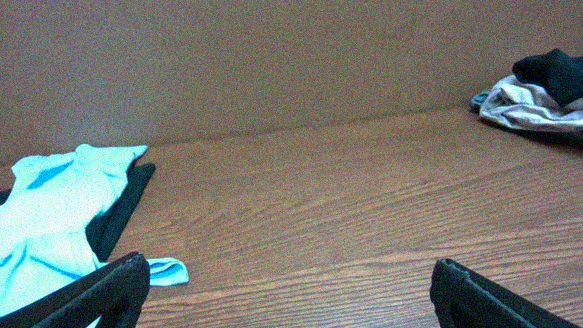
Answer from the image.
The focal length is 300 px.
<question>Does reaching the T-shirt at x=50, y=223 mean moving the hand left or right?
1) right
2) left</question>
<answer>2</answer>
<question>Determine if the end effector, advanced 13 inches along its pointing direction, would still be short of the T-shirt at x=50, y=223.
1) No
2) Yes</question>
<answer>1</answer>
